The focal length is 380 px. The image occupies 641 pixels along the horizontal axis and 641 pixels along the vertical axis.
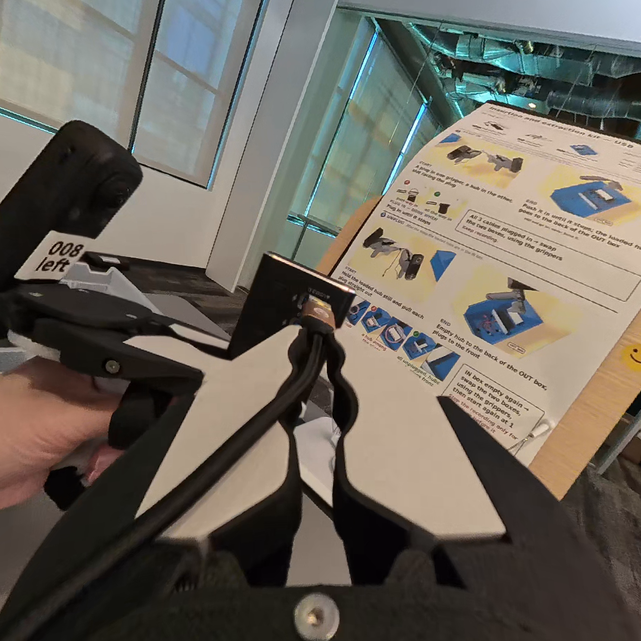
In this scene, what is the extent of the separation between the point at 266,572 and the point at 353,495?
0.296m

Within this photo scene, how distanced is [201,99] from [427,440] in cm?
358.2

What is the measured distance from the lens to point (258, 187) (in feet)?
11.192

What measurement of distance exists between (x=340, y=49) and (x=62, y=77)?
2.109 m

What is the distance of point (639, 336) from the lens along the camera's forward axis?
0.329 metres

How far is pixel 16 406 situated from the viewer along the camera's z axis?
0.565ft

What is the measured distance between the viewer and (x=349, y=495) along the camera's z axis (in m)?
0.068

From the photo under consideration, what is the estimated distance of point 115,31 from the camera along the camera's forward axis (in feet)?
8.159

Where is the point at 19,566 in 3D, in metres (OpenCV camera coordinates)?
(-0.206, 0.169, 0.246)

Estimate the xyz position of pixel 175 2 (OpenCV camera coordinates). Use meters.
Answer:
(-0.944, -2.049, 2.673)

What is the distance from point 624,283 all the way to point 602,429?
0.433 feet

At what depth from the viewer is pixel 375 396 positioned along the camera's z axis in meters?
0.094

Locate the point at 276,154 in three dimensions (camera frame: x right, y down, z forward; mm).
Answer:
(-367, -1360, 3307)

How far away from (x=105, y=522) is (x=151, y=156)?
11.162ft

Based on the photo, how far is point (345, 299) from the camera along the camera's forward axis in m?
0.193

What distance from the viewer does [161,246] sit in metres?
3.295

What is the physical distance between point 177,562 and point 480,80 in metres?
4.780

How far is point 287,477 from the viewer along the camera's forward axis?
0.072 metres
